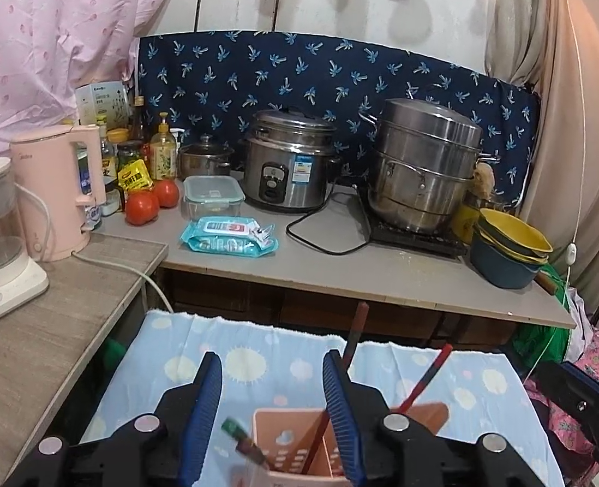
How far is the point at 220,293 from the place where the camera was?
773 mm

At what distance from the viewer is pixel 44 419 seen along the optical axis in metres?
0.254

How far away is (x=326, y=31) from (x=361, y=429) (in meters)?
1.231

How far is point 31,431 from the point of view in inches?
9.18

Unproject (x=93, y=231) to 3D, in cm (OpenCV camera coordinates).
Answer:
(-44.6, -3.3, 63.0)

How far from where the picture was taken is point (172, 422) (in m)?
0.074

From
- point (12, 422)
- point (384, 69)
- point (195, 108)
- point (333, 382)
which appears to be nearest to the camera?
point (333, 382)

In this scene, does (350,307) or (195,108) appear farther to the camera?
(195,108)

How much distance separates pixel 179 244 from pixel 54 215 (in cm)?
27.9

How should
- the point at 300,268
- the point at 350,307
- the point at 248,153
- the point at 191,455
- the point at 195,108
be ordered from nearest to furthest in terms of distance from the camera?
1. the point at 191,455
2. the point at 300,268
3. the point at 350,307
4. the point at 248,153
5. the point at 195,108

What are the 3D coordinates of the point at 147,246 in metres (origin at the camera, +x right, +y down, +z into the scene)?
(-0.299, 0.002, 0.616)

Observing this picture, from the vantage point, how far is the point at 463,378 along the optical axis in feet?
1.626

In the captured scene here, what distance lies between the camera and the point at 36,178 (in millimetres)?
438

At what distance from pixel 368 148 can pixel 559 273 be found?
3.111ft

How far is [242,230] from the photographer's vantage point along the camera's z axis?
27.54 inches

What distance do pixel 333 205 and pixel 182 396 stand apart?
978 mm

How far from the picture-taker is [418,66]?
94.7 centimetres

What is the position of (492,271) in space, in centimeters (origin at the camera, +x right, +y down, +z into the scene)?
(49.9, 6.0, 75.8)

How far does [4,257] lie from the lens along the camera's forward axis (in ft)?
1.264

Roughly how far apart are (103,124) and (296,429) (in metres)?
0.865

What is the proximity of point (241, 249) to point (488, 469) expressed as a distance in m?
0.648

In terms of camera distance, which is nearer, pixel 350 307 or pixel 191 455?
pixel 191 455

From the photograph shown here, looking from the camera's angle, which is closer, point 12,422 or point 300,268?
point 12,422
